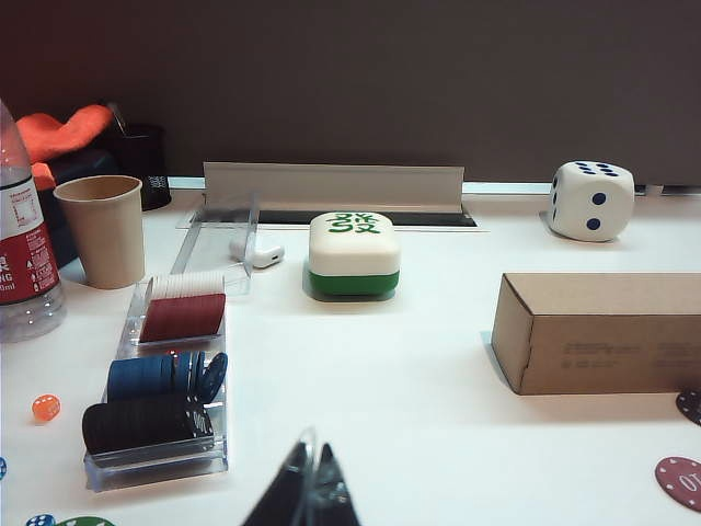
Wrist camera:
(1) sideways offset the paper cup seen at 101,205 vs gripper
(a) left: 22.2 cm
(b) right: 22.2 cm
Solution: a
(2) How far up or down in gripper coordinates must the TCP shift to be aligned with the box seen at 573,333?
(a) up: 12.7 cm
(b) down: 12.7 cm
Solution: b
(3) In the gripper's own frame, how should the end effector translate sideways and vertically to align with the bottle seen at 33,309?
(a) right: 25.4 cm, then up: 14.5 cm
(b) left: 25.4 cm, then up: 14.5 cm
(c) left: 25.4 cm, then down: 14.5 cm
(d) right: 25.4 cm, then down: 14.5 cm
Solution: c
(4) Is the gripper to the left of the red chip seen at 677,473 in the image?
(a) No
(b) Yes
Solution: b
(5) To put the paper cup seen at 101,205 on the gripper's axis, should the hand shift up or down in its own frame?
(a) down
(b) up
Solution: a
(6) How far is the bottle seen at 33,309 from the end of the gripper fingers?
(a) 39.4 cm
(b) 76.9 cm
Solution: a
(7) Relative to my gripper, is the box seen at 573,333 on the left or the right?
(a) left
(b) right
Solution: b
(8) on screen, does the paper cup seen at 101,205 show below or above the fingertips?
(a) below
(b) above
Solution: b
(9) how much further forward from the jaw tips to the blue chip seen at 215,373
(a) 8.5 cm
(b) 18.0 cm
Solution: b
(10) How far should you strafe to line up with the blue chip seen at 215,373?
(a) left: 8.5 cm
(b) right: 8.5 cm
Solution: a
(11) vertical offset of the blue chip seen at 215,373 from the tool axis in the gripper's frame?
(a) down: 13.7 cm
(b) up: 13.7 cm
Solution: a
